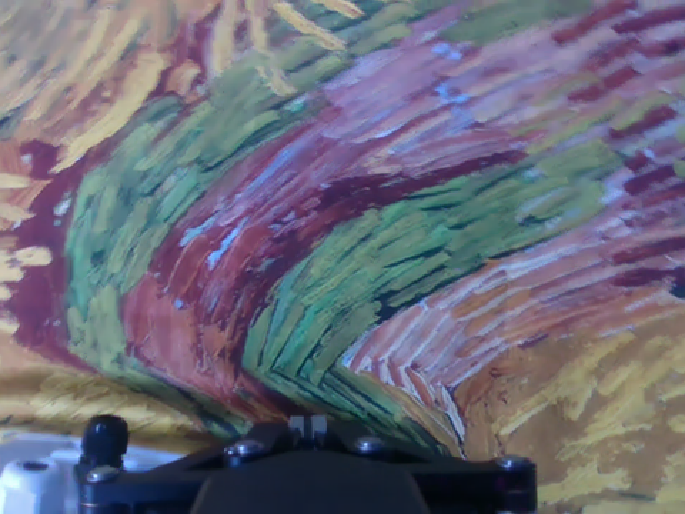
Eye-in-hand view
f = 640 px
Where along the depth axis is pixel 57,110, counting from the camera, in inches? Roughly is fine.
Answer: 17 inches
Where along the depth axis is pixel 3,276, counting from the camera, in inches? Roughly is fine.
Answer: 17 inches
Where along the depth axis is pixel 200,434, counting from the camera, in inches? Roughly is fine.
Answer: 16 inches
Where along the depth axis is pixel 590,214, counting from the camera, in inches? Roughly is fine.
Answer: 17 inches
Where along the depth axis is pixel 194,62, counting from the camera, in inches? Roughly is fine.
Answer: 17 inches
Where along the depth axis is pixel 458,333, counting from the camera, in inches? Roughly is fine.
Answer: 17 inches
